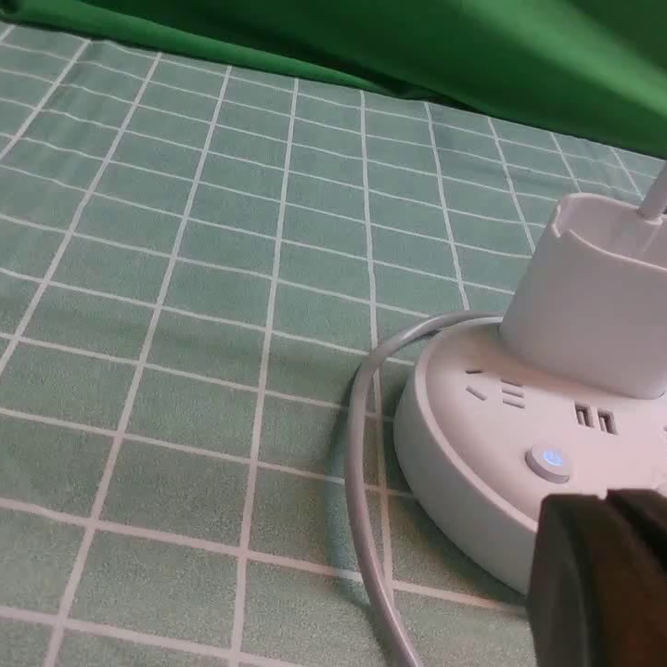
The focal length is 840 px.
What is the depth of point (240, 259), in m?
0.407
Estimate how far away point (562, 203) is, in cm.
32.0
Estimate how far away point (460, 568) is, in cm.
28.7
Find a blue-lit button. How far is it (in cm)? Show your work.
Pixel: (545, 459)
Edge pixels: (533, 447), (567, 480)
Size in pixels = sqrt((567 - 533)**2 + (480 - 447)**2) = 47 px
Actual size ~ 1.5 cm
Depth = focal length * actual size / size in pixels = 840 * 1.5 / 47 = 26.8 cm
